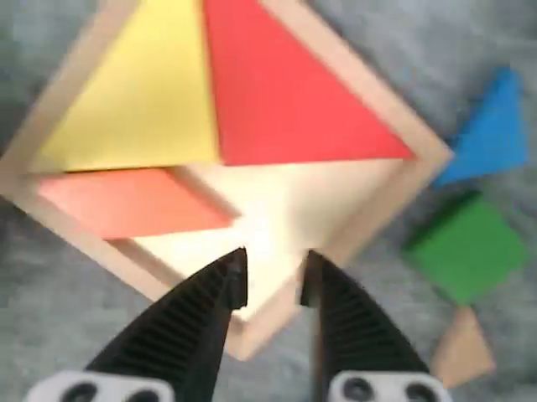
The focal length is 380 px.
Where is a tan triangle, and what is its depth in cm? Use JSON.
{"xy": [461, 353], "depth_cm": 16.5}
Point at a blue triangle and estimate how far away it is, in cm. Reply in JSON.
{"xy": [491, 131], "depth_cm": 13.5}
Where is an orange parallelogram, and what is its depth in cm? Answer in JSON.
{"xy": [126, 205], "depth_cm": 14.3}
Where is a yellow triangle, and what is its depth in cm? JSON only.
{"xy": [143, 101], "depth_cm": 13.0}
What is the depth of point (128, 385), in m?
0.071
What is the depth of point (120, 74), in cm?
12.8
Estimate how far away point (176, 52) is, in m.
0.125
